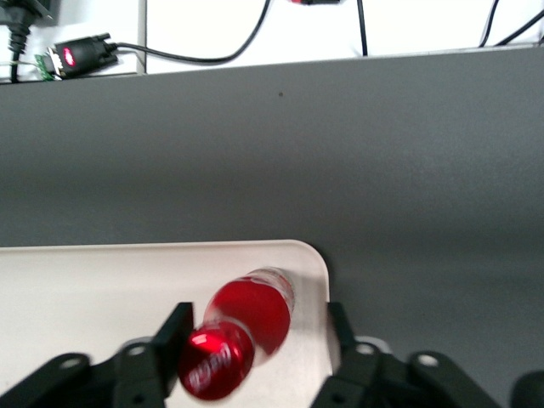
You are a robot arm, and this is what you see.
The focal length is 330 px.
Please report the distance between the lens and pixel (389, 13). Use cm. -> 34.0 cm.
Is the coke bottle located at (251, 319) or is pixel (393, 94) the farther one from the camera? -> Pixel (393, 94) is deeper.
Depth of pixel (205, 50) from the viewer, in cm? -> The camera is 35.5 cm from pixel (205, 50).
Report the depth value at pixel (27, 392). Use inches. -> Pixel (27, 392) sits about 3.4 in away.
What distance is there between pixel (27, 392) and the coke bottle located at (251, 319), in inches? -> Straight line: 3.4 in.
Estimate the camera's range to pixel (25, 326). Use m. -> Looks like 0.321 m.
